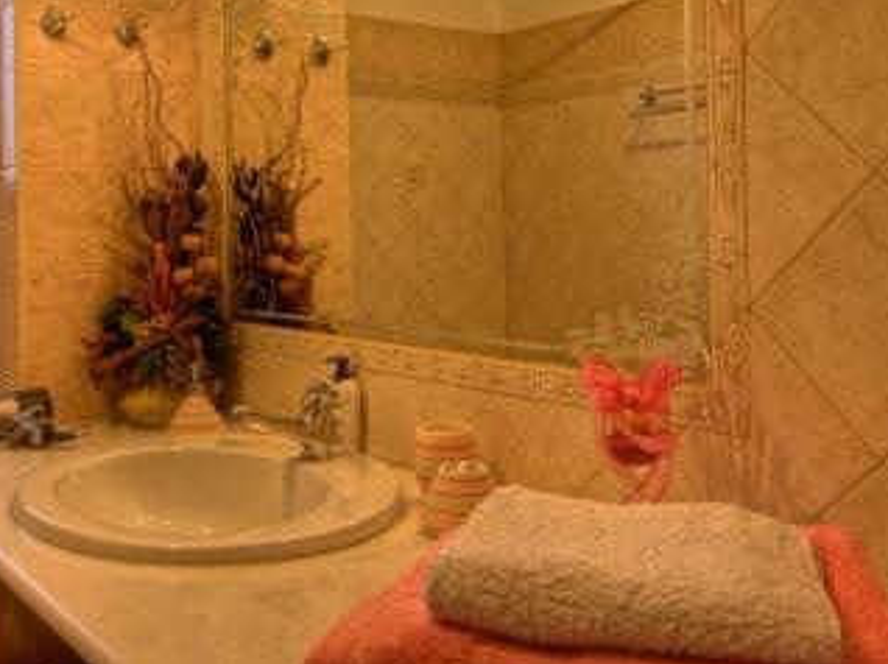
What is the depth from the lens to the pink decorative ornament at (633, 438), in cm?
106.2
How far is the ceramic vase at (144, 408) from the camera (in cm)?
186.3
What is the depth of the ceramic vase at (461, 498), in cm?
119.4
